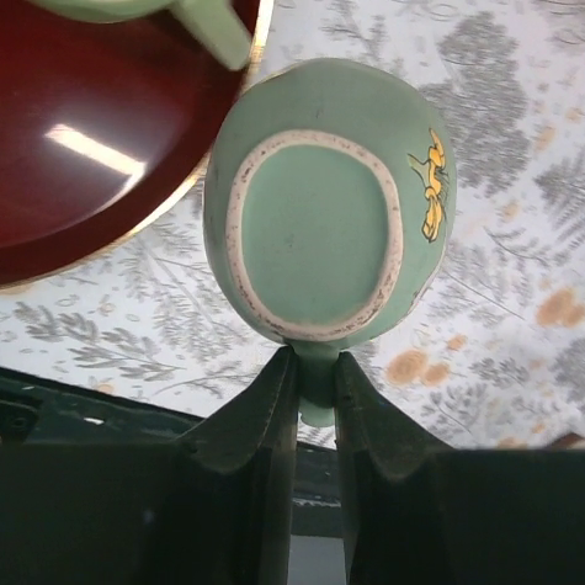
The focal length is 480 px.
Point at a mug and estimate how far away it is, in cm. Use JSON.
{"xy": [331, 179], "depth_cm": 10.6}
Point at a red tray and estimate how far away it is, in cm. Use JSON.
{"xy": [92, 120], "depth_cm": 23.2}
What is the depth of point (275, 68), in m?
0.255
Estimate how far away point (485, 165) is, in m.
0.347
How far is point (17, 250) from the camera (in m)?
0.245
